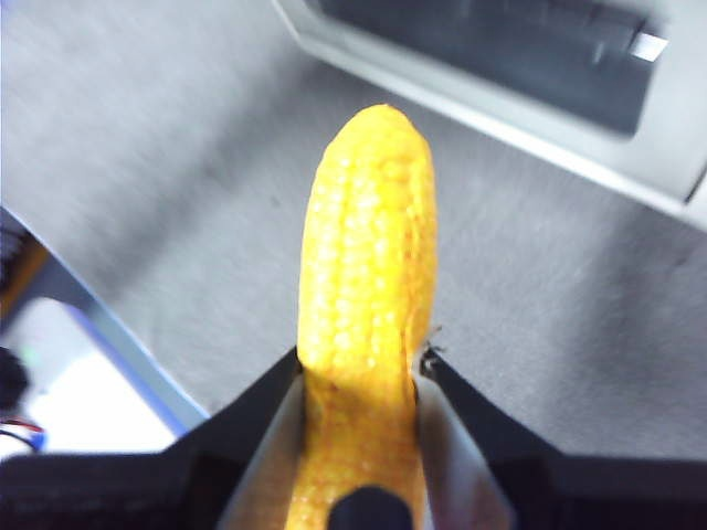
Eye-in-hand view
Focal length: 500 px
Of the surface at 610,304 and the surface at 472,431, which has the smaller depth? surface at 472,431
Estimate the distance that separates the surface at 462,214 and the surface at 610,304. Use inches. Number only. 4.2
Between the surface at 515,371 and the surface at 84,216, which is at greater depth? surface at 84,216
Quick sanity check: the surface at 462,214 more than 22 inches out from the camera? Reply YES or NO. NO
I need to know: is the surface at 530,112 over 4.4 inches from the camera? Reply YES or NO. YES
